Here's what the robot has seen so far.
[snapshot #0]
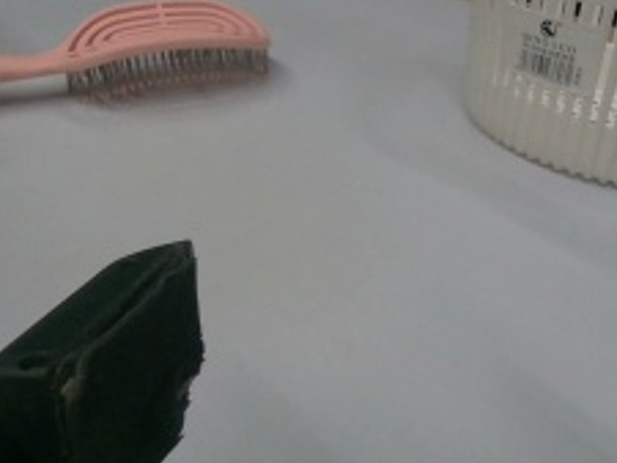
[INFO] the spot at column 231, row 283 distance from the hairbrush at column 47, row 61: 0.201 metres
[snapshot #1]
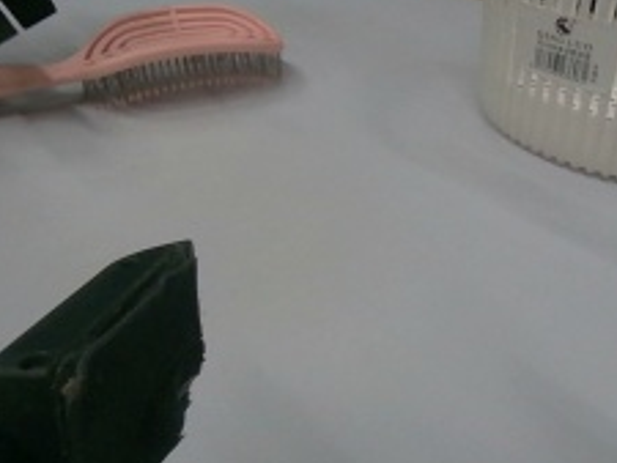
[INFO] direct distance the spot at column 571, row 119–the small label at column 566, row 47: 0.033 metres
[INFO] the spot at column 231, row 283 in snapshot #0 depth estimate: 0.233 metres
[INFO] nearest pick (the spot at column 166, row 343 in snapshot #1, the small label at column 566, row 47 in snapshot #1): the spot at column 166, row 343 in snapshot #1
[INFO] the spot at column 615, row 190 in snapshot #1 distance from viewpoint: 0.261 metres
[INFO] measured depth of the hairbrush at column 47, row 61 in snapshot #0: 0.352 metres
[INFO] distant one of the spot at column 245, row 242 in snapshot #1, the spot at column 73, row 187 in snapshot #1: the spot at column 73, row 187 in snapshot #1
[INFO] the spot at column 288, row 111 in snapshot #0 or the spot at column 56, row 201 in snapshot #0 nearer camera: the spot at column 56, row 201 in snapshot #0
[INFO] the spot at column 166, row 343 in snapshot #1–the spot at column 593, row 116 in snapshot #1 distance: 0.232 metres
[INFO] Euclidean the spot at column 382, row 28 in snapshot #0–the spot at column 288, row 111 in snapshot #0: 0.152 metres
